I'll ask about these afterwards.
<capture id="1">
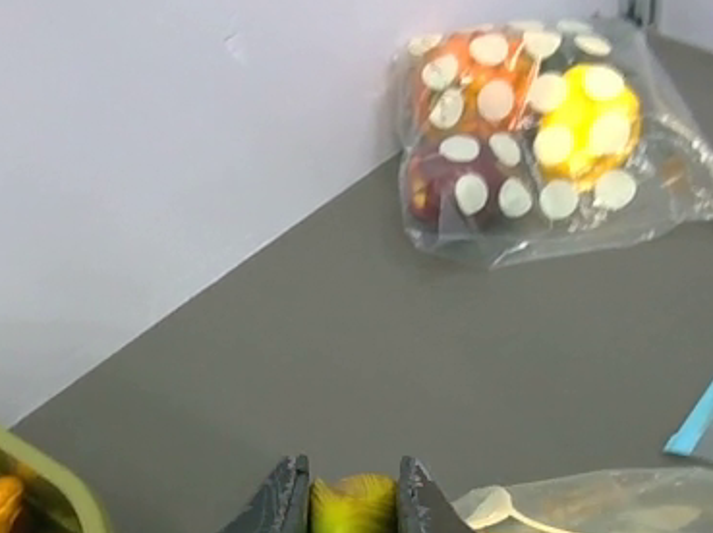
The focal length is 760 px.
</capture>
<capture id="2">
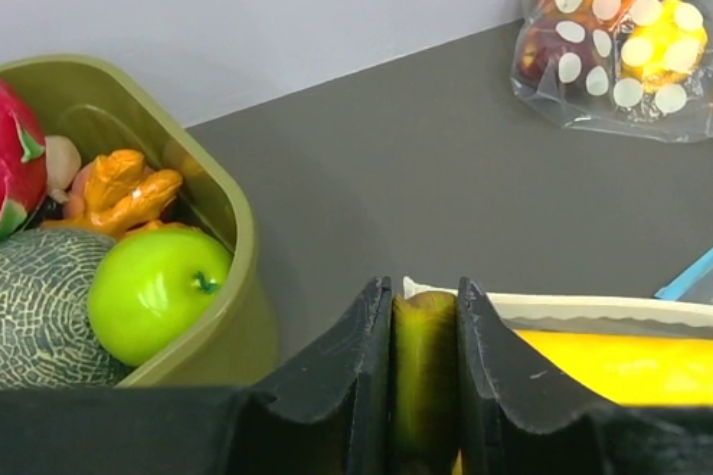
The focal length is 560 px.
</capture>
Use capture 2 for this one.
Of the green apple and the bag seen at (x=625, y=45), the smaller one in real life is the green apple.
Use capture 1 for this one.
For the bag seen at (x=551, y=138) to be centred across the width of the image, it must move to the left.
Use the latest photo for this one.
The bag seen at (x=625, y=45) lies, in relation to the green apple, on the right side of it in the image.
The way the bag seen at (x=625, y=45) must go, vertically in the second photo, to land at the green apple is down.
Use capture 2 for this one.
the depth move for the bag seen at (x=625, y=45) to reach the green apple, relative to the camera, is closer
